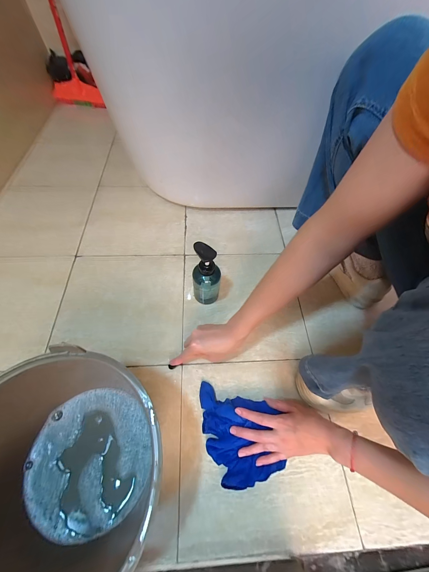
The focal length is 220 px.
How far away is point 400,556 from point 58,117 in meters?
1.762

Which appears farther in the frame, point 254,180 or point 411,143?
point 254,180

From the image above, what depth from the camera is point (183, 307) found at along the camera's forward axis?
55.5 cm

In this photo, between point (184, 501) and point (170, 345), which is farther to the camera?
point (170, 345)

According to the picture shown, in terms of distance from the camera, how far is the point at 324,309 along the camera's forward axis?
0.564m

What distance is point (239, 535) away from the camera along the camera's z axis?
36.1 centimetres

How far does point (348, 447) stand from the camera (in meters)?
0.347

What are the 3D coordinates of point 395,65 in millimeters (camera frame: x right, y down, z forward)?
(227, -278, 277)

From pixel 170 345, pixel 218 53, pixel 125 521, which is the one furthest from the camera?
pixel 170 345

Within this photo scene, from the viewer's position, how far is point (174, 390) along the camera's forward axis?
45.6cm

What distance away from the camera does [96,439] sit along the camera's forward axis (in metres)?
0.391

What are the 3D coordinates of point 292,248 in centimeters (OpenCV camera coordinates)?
(11.9, -5.8, 33.8)

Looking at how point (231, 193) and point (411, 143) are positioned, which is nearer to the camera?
point (411, 143)

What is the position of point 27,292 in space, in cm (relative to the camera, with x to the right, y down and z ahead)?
(-46.7, 1.7, 54.9)

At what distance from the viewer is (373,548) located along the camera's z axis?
357 millimetres

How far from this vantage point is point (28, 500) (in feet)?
1.123

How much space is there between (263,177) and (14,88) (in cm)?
116.3

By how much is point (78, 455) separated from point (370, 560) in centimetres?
50.3

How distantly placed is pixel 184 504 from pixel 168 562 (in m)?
0.069

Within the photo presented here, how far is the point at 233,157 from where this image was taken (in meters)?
0.575

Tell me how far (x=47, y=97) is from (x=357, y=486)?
1.675m

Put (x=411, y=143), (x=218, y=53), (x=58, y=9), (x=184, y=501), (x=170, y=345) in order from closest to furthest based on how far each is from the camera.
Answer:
(x=411, y=143) < (x=218, y=53) < (x=184, y=501) < (x=170, y=345) < (x=58, y=9)

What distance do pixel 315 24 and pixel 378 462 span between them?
0.682m
